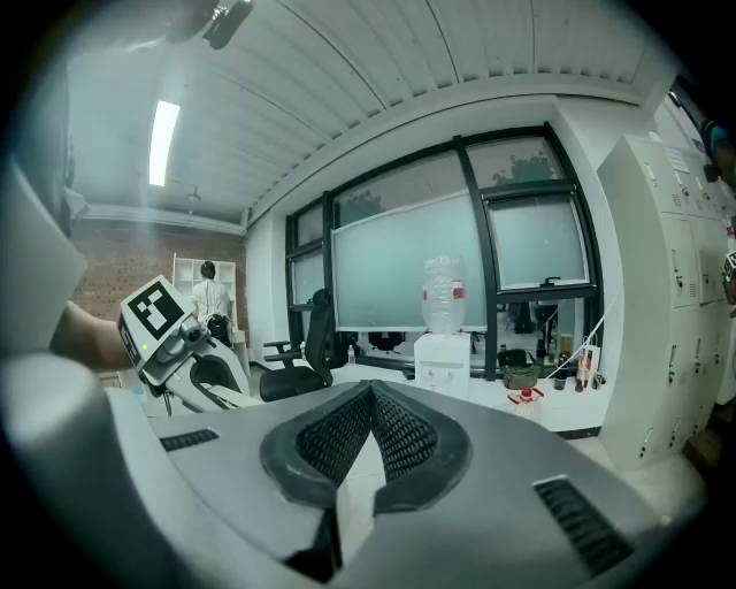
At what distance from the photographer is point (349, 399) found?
79 millimetres

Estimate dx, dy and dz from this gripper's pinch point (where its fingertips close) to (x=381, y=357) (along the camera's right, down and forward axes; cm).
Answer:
(9.9, 64.0, 177.7)

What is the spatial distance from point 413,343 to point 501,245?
47.51 inches

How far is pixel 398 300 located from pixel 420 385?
0.89m

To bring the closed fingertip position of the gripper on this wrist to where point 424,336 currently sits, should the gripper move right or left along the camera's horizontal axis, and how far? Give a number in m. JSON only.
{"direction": "right", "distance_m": 0.324}

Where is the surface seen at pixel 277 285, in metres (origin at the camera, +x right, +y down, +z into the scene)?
(-1.432, -0.145, 2.418)

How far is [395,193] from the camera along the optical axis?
1701mm

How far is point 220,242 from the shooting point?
2.48 meters

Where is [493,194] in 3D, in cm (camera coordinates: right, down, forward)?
(98.9, -82.4, 113.6)

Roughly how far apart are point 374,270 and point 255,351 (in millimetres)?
2627

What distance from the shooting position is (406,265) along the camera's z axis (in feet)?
5.38

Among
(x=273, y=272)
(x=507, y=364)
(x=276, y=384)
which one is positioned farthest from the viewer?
(x=273, y=272)

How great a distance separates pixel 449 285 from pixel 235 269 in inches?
129.95

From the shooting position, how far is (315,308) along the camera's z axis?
1507mm

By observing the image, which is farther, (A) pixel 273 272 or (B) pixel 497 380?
(A) pixel 273 272

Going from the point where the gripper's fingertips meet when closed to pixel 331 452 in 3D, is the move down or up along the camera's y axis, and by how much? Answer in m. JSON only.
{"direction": "down", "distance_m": 0.021}

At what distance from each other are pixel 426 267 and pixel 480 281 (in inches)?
27.52

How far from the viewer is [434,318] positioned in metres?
0.95

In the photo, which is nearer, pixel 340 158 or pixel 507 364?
pixel 507 364

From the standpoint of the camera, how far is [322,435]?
6.0 cm

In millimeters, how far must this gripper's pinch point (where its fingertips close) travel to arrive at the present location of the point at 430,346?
888

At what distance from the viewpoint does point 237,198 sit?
218.8cm

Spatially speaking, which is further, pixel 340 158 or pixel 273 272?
pixel 273 272

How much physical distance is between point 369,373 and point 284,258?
2.12 m

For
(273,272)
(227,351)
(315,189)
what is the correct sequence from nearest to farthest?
(227,351) → (315,189) → (273,272)

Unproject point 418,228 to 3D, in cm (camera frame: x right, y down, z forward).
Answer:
(43.0, -64.2, 157.1)

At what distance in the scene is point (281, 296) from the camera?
2.45 metres
